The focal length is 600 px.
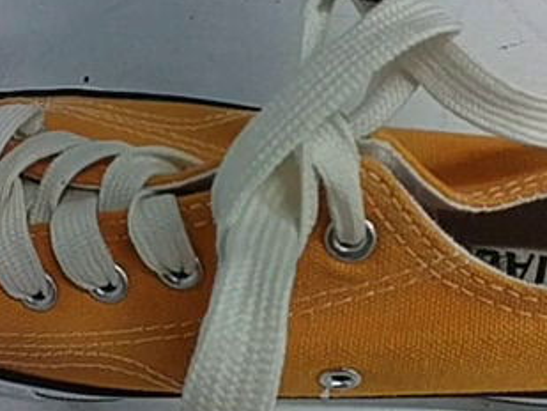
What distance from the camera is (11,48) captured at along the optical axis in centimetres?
20.4

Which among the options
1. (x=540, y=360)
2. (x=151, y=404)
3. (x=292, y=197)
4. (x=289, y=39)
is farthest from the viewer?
(x=289, y=39)

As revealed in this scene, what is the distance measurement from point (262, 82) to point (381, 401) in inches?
4.13

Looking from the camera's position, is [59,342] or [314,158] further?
[59,342]

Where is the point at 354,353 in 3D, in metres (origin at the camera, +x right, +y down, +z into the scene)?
(0.016, 0.029, 0.116)

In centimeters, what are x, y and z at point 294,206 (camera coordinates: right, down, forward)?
(0.3, 0.0, 9.0)

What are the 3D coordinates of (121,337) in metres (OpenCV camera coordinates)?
(-0.032, 0.029, 0.126)

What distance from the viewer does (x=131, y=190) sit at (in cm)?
12.4

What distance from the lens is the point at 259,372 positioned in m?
0.088

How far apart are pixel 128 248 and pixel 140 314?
1.5cm

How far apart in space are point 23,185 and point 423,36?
0.298 ft

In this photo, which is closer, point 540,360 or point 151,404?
point 540,360

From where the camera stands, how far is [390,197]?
10.6 cm

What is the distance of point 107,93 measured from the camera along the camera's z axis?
16.3cm

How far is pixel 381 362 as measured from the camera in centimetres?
11.7

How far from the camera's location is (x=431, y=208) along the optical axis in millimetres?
117

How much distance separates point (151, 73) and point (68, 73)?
3.1cm

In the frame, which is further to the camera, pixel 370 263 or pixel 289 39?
pixel 289 39

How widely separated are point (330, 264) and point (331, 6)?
47 millimetres

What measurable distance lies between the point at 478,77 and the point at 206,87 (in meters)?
0.113

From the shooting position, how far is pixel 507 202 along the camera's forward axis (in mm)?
119

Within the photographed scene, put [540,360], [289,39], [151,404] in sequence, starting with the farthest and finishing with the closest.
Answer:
1. [289,39]
2. [151,404]
3. [540,360]

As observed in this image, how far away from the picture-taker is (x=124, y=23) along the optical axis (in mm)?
204
